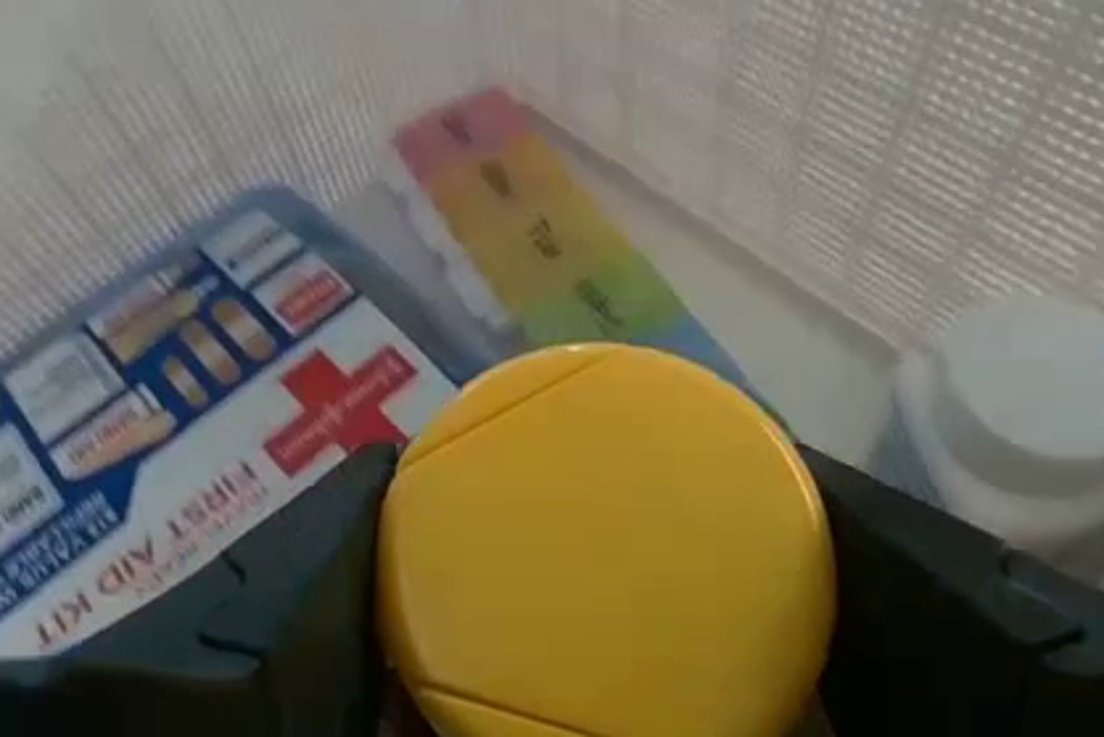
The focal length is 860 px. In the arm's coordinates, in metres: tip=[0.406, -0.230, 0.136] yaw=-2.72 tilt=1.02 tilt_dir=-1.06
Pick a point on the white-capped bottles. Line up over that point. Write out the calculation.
White-capped bottles: at (1036, 413)
Spot straight below the gripper: (603, 479)
Offset right in the picture ≈ 0.084 m
Offset up in the picture ≈ 0.038 m
Picture right, in the arm's axes = (cos(yaw), sin(yaw)) = (cos(-2.72), sin(-2.72)) = (-0.912, -0.409)
Picture up, in the arm's axes = (-sin(yaw), cos(yaw)) = (0.409, -0.912)
Move = offset right · picture right + offset up · picture up = 0.084 · (-0.912, -0.409) + 0.038 · (0.409, -0.912) = (-0.061, -0.069) m
Target = tip + move = (0.406, -0.230) + (-0.061, -0.069) = (0.345, -0.299) m
Distance to move = √((-0.061)² + (-0.069)²) = 0.092 m
Already lined up (within 0.02 m)? 0.092 ≥ 0.02, so no
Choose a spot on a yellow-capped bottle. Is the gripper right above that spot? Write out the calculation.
Yellow-capped bottle: at (606, 561)
Spot straight below the gripper: (603, 479)
Offset right in the picture ≈ 0.001 m
Offset up in the picture ≈ -0.019 m
Picture right, in the arm's axes = (cos(yaw), sin(yaw)) = (cos(-2.72), sin(-2.72)) = (-0.912, -0.409)
Picture up, in the arm's axes = (-sin(yaw), cos(yaw)) = (0.409, -0.912)
Move = offset right · picture right + offset up · picture up = 0.001 · (-0.912, -0.409) + (-0.019) · (0.409, -0.912) = (-0.009, 0.017) m
Target = tip + move = (0.406, -0.230) + (-0.009, 0.017) = (0.397, -0.213) m
Distance to move = √((-0.009)² + 0.017²) = 0.019 m
Lined up (within 0.02 m)? 0.019 < 0.02, so yes
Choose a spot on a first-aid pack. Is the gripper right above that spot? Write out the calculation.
First-aid pack: at (136, 474)
Spot straight below the gripper: (603, 479)
Offset right in the picture ≈ -0.125 m
Offset up in the picture ≈ 0.056 m
Picture right, in the arm's axes = (cos(yaw), sin(yaw)) = (cos(-2.72), sin(-2.72)) = (-0.912, -0.409)
Picture up, in the arm's axes = (-sin(yaw), cos(yaw)) = (0.409, -0.912)
Move = offset right · picture right + offset up · picture up = -0.125 · (-0.912, -0.409) + 0.056 · (0.409, -0.912) = (0.137, 0.000) m
Target = tip + move = (0.406, -0.230) + (0.137, 0.000) = (0.543, -0.230) m
Distance to move = √(0.137² + 0.000²) = 0.137 m
Lined up (within 0.02 m)? 0.137 ≥ 0.02, so no
